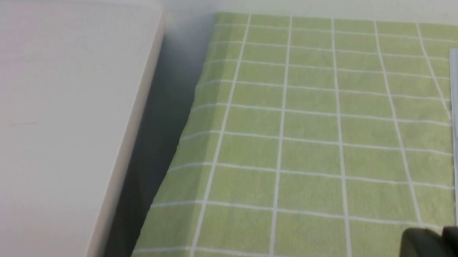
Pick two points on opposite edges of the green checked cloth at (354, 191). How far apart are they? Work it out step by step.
Actual size: about 22.0 cm
Edges: (180, 143), (454, 219)
Apparent size = sqrt((454 - 180)^2 + (219 - 143)^2) = 284 px
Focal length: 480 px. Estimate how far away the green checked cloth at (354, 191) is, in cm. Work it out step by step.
Depth = focal length * actual size / apparent size = 480 * 22.0 / 284 = 37.2 cm
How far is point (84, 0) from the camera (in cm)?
59.8
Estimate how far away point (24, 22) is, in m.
0.558
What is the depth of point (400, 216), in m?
0.337
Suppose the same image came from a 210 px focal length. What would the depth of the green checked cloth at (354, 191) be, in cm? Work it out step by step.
Depth = focal length * actual size / apparent size = 210 * 22.0 / 284 = 16.3 cm
